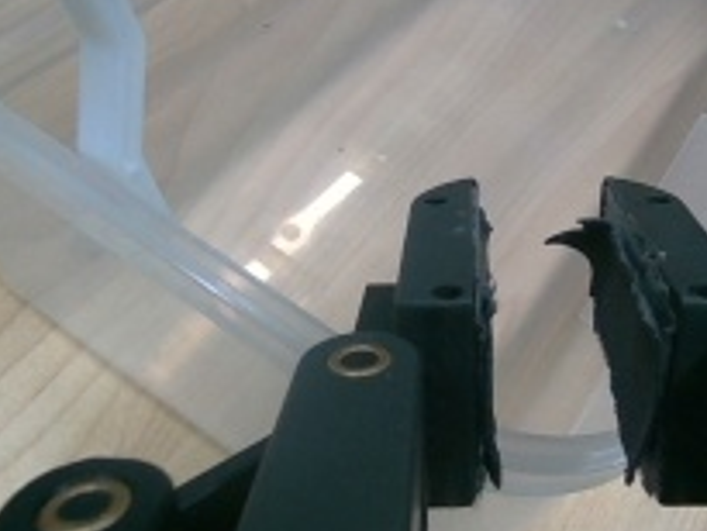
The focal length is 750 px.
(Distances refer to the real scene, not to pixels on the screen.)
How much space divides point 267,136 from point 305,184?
0.02m

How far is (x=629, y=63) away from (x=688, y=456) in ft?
0.83

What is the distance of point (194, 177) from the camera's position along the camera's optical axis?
0.25 metres

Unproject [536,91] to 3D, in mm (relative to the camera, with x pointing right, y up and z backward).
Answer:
(71, 68, -284)

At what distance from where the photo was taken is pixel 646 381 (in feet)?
0.28

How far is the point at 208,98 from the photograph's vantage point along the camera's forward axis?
10.68 inches

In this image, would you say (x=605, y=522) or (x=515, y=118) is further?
(x=515, y=118)

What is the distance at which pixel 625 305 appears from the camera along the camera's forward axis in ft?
0.30

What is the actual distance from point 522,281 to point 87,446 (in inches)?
5.16

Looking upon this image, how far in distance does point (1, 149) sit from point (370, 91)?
168 mm

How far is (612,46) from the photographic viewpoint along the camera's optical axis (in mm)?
303

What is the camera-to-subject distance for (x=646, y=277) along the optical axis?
0.288ft

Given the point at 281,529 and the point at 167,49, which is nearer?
the point at 281,529

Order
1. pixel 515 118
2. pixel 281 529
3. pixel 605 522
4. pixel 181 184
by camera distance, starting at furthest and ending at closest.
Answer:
pixel 515 118 → pixel 181 184 → pixel 605 522 → pixel 281 529

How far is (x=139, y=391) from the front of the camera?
0.698 ft

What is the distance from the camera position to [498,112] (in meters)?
0.28

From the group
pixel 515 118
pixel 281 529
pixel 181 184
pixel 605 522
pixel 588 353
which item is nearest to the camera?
pixel 281 529

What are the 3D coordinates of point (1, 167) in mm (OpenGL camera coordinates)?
(-56, 16, -132)

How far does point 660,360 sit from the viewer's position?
79mm

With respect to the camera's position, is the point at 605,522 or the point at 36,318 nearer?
the point at 605,522

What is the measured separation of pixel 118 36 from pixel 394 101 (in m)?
0.16

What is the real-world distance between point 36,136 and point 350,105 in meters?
0.16

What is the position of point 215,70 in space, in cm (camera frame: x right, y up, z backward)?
(-4.8, 7.0, -27.9)
